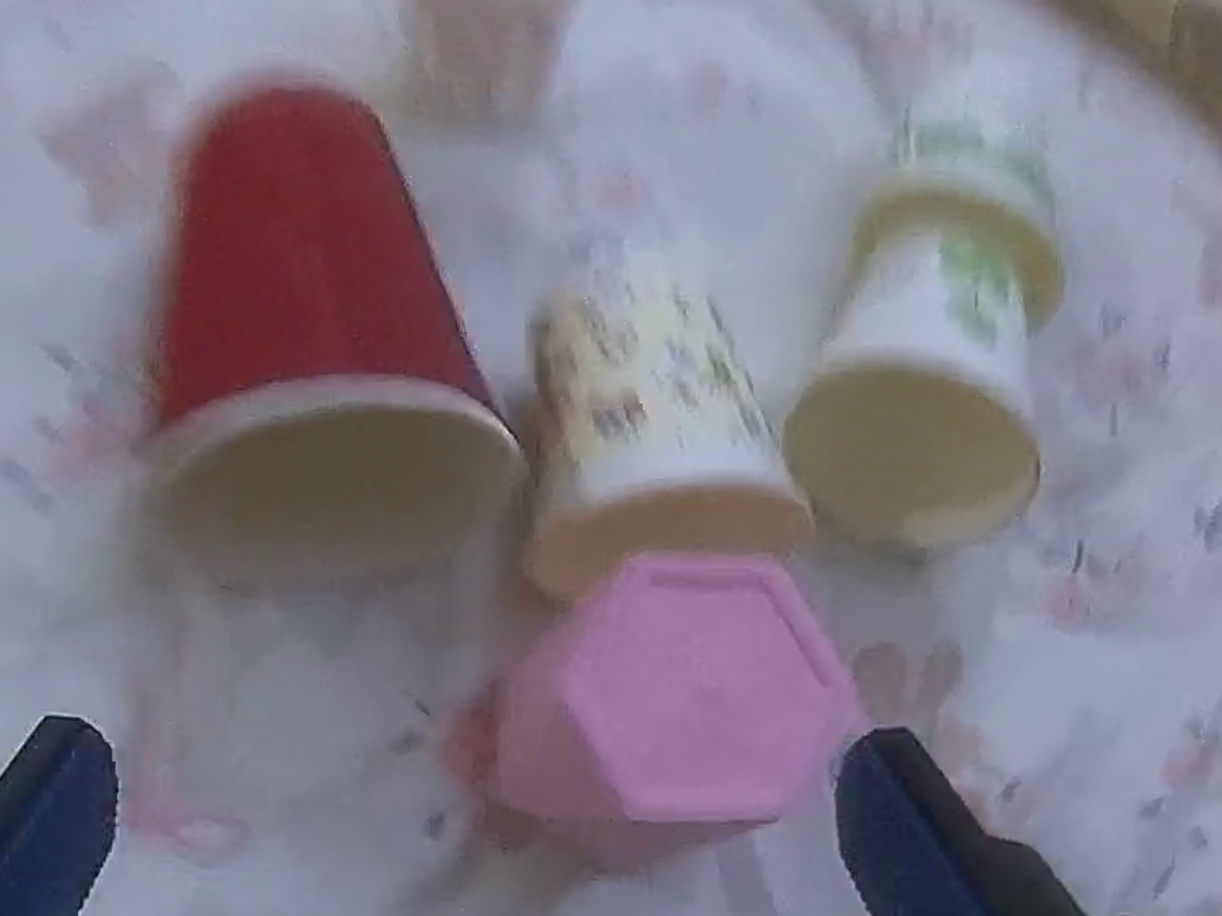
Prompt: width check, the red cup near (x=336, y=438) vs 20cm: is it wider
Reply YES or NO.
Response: NO

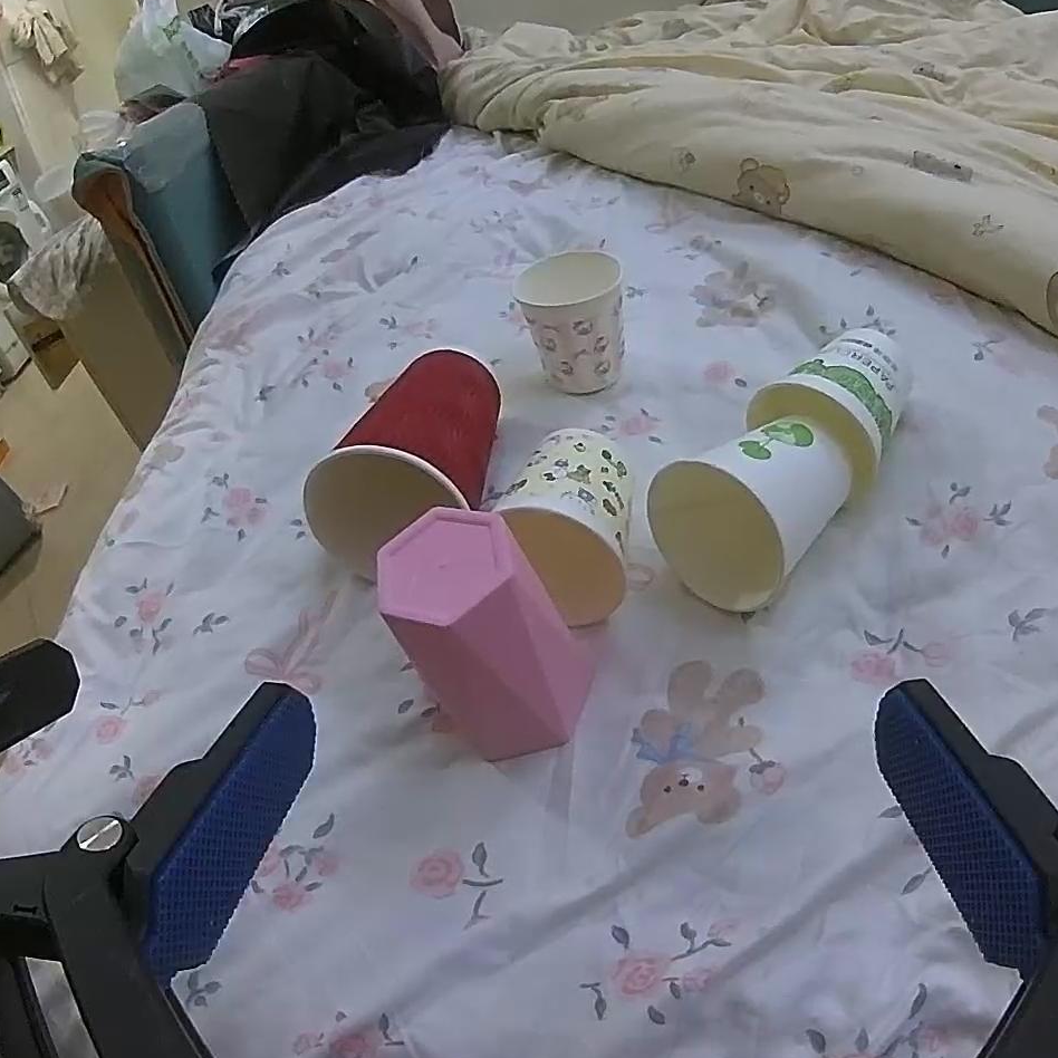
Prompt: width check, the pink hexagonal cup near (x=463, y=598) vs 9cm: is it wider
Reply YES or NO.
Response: NO

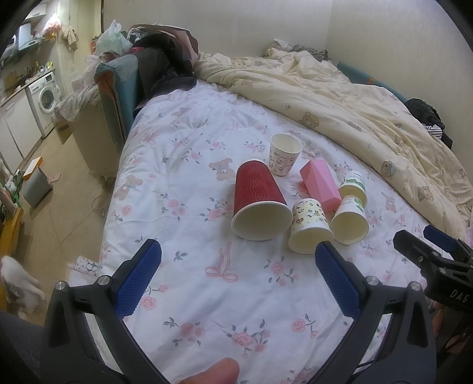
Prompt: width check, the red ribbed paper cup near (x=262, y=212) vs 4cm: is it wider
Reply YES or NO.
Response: YES

